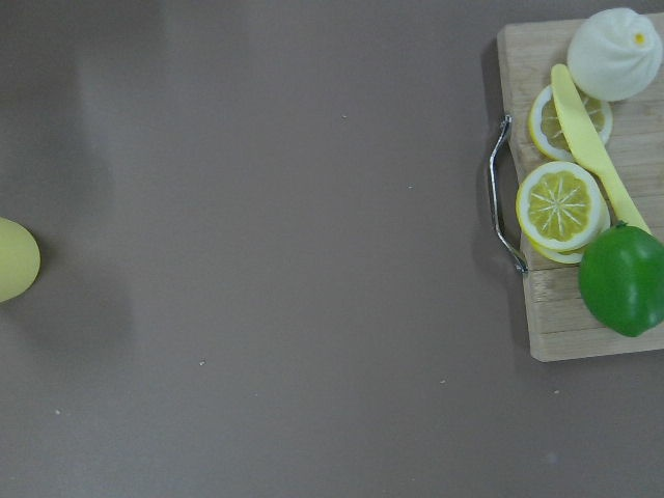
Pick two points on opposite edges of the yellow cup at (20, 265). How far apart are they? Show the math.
True size ≈ 4.6 cm
Opposite edges: (20, 225), (20, 294)
Apparent size = 294 - 225 = 69 px
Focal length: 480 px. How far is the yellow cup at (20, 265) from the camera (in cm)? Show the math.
Distance = focal length * true size / apparent size = 480 * 4.6 / 69 = 32.0 cm
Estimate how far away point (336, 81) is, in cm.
34.9
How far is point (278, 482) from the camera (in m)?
0.35
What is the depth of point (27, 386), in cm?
34.2
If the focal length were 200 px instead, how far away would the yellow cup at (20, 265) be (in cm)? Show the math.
Distance = focal length * true size / apparent size = 200 * 4.6 / 69 = 13.3 cm
